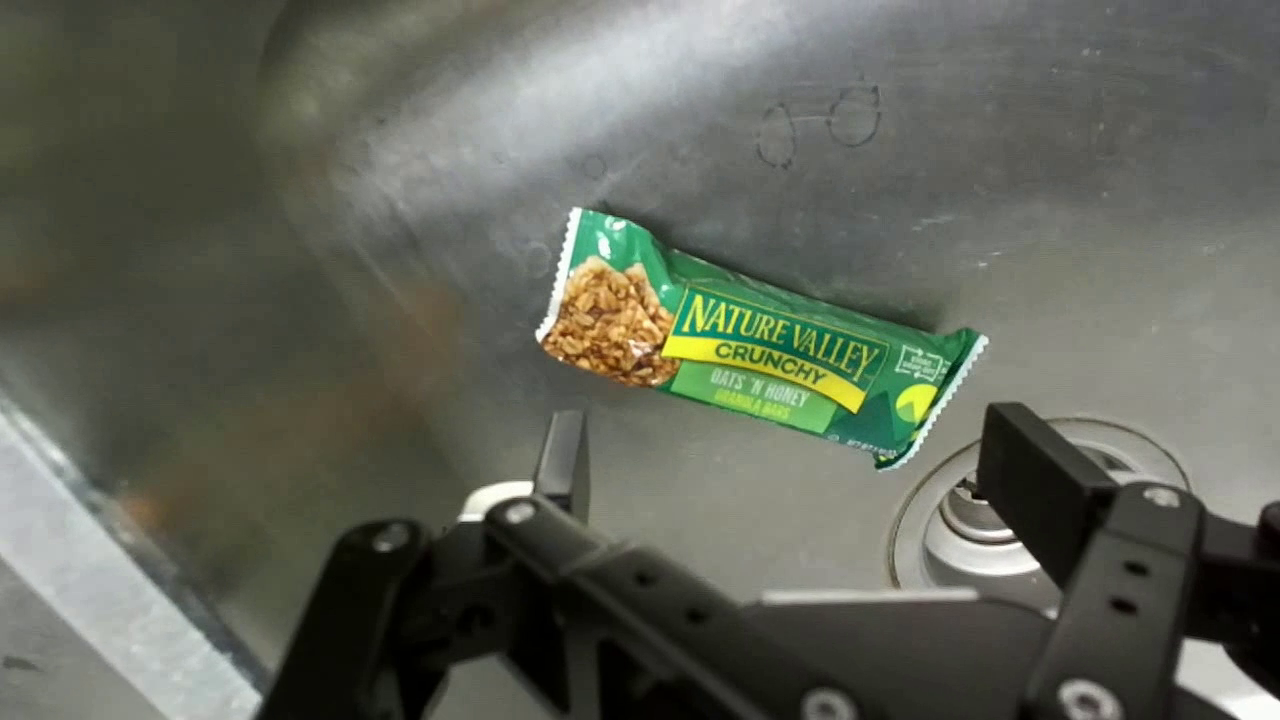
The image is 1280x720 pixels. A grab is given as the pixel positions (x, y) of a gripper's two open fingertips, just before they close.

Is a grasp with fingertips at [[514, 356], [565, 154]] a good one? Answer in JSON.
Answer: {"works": false, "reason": "slips"}

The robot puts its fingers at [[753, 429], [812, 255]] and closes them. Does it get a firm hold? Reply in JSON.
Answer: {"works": true}

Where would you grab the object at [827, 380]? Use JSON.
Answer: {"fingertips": [[715, 414], [788, 254]]}

